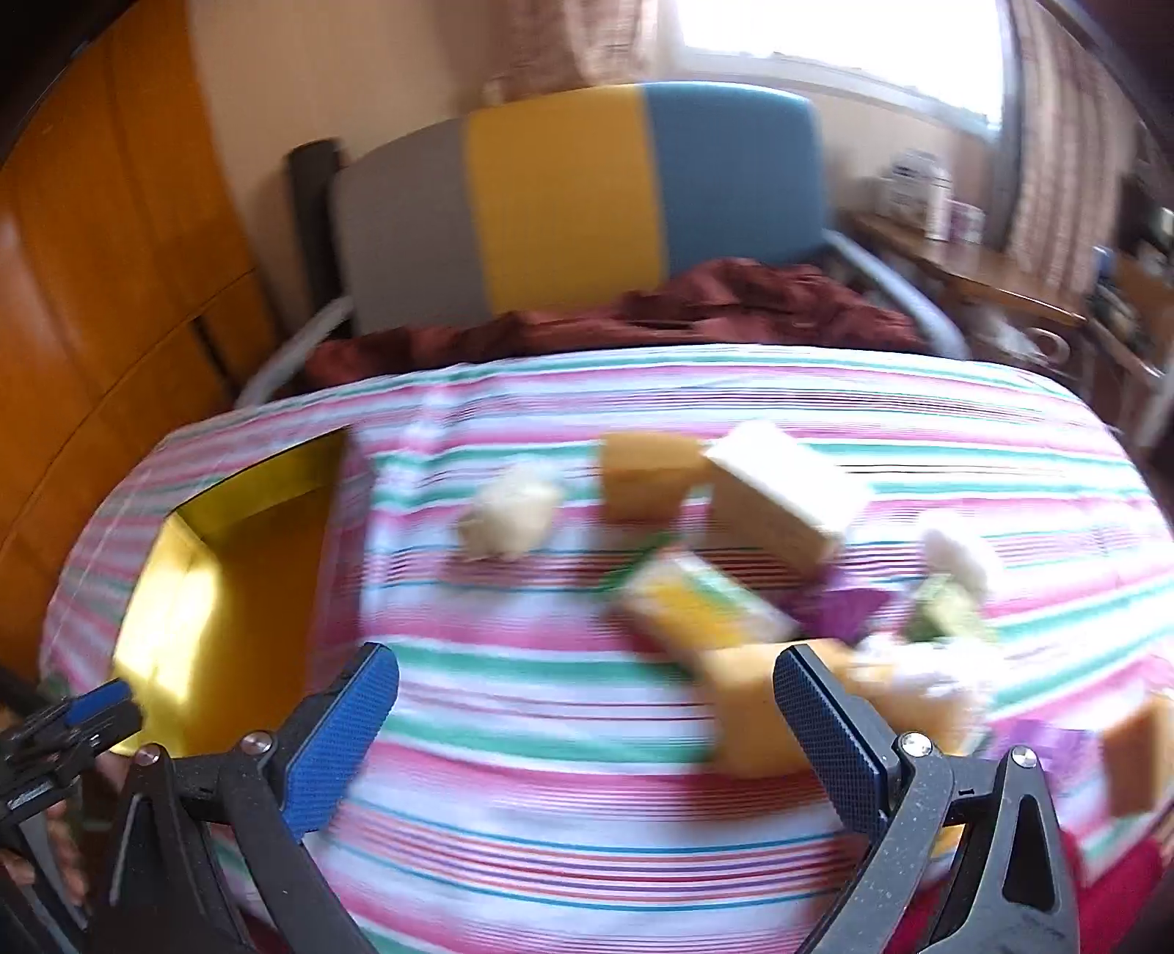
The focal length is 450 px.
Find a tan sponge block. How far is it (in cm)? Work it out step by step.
Location: (650, 472)
Endpoints: (600, 475), (703, 479)
Size in the image = sqrt((703 - 600)^2 + (479 - 475)^2) = 103 px
Real size: about 6.5 cm
Depth = focal length * real size / size in the image = 450 * 6.5 / 103 = 28.4 cm
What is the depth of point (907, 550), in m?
0.25
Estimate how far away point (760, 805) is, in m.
0.17
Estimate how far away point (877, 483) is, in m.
0.30
